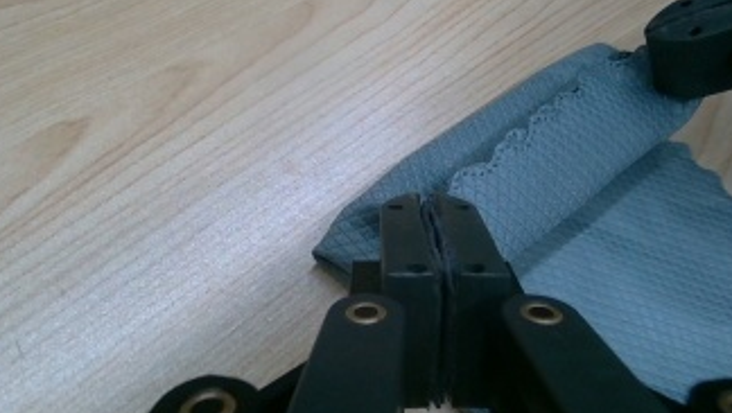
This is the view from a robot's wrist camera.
> So how far is the point at column 46, row 226 from the point at column 459, row 299?
a. 0.065 m
b. 0.107 m
b.
> Pick the nearer of the point at column 462, row 285 and the point at column 319, row 66.
a. the point at column 462, row 285
b. the point at column 319, row 66
a.
> What's the distance from my viewpoint to the point at column 274, row 276?
a. 0.079 m
b. 0.127 m
b.
> Say the depth of the point at column 281, row 335.
a. 0.059 m
b. 0.250 m
c. 0.121 m
d. 0.029 m
c.
> In terms of distance to the camera, which is greater: the point at column 459, row 299 or the point at column 114, row 186?
a. the point at column 114, row 186
b. the point at column 459, row 299
a.
> Estimate the distance from the camera to the point at column 46, row 226.
a. 0.124 m
b. 0.289 m
c. 0.189 m
d. 0.441 m
a.
